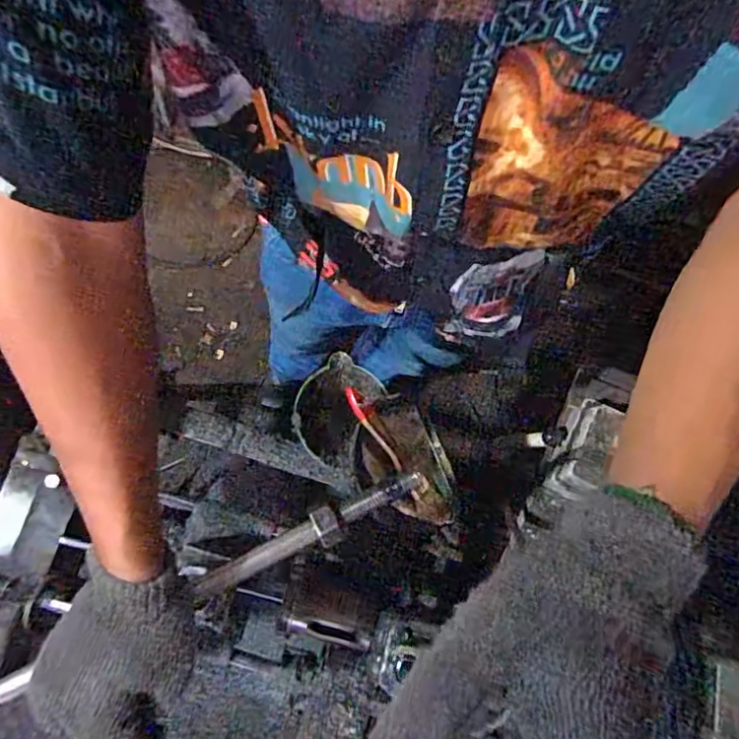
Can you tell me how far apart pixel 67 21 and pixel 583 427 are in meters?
0.658

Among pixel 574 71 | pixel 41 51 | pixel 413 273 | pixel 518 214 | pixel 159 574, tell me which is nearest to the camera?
pixel 41 51

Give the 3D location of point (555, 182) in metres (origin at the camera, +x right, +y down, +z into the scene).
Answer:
(0.095, -0.096, 0.290)

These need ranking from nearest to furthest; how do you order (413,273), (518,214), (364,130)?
1. (364,130)
2. (518,214)
3. (413,273)

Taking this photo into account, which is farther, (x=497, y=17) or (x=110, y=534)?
(x=110, y=534)

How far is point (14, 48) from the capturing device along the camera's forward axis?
19.6 centimetres

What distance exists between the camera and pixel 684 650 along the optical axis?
636 millimetres

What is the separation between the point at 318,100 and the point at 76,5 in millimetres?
108

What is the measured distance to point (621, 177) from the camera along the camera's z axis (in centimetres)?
30.7

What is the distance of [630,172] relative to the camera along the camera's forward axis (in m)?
0.300

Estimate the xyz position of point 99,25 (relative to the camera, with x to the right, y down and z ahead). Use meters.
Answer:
(-0.104, -0.132, 0.210)

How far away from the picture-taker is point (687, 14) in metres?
0.195

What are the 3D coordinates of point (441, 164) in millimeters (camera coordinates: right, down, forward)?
(36, -102, 278)

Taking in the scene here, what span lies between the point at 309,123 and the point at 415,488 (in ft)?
1.406

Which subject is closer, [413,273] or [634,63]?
[634,63]

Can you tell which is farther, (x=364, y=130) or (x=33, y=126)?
(x=364, y=130)

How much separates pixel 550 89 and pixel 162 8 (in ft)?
0.541

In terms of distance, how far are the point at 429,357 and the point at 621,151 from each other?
1.810 feet

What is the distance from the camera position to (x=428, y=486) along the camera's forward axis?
61.3 centimetres

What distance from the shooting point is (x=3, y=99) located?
207mm

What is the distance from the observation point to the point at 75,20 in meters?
0.203

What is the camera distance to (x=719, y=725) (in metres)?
0.587

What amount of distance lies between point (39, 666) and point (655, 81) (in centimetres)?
48.9
